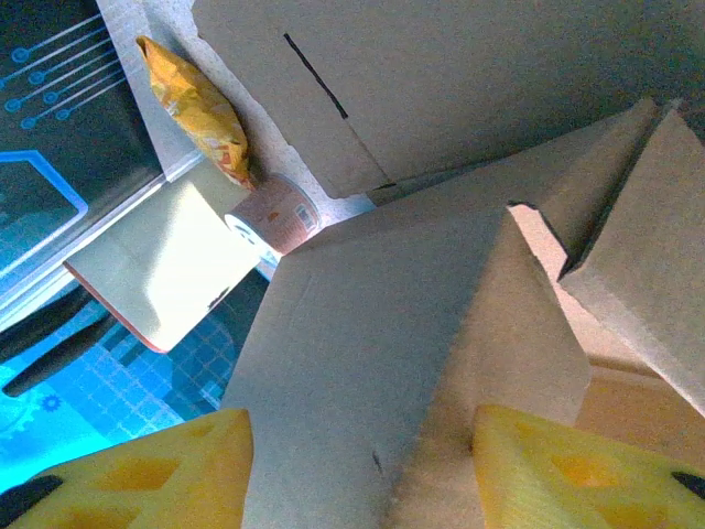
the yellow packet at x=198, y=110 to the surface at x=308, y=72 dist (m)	0.14
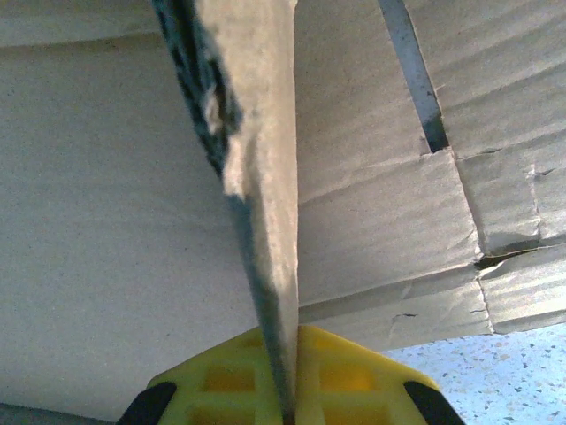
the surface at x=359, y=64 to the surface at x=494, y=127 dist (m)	0.05
